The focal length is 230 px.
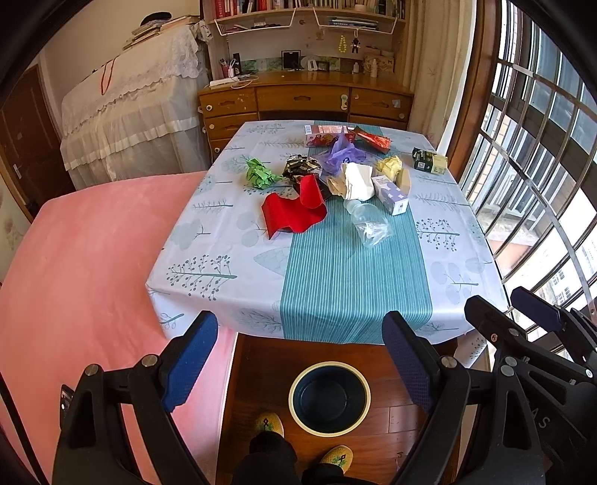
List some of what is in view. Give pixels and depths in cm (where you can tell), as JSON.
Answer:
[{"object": "round bin", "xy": [329, 397], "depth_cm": 76.1}, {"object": "small box", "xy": [390, 194], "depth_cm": 40.0}, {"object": "pink bed", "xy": [93, 261]}, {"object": "bench", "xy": [328, 283], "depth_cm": 33.3}, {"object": "green wad", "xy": [261, 172], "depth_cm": 43.3}, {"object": "white crumpled bag", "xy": [357, 182], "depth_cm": 40.3}]

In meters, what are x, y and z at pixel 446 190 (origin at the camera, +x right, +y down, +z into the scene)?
(0.371, -0.153, 0.468)

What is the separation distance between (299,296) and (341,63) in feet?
5.293

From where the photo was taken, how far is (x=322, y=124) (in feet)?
2.227

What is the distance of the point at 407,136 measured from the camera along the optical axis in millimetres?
644

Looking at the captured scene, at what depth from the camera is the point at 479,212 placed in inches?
31.30

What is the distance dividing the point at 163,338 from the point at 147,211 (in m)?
0.461

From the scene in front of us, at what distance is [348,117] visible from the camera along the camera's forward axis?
1.061 meters

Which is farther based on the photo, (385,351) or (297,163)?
(385,351)

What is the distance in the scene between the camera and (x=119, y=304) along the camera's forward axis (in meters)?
0.448

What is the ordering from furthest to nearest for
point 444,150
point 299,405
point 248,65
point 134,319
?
1. point 248,65
2. point 444,150
3. point 299,405
4. point 134,319

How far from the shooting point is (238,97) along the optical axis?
1.008 meters

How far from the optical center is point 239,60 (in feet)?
3.730

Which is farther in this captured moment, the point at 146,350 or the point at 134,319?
the point at 134,319

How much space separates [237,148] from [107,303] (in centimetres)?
56.9

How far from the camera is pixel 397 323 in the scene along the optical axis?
3.83 inches

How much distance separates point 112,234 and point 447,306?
93.1 centimetres

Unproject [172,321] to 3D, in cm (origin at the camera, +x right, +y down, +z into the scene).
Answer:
(-23.8, 13.1, 37.7)
